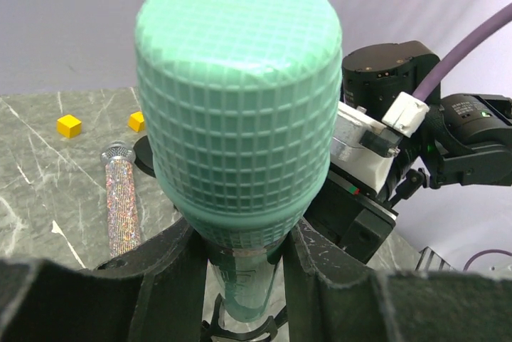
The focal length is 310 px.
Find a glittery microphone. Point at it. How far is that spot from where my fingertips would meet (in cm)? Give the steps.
Where the fingertips would meet: at (249, 209), depth: about 14.9 cm
Glittery microphone: at (121, 203), depth: about 41.9 cm
Ahead = object depth - fingertip depth = 41.9 - 14.9 = 27.0 cm
Right of the fingertips: about -18.5 cm
Down from the fingertips: about 2.4 cm
Distance = sqrt(ahead^2 + right^2 + down^2) = sqrt(27.0^2 + (-18.5)^2 + 2.4^2) = 32.8 cm
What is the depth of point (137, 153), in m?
0.53
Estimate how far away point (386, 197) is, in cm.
23.8
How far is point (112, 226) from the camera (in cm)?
39.6
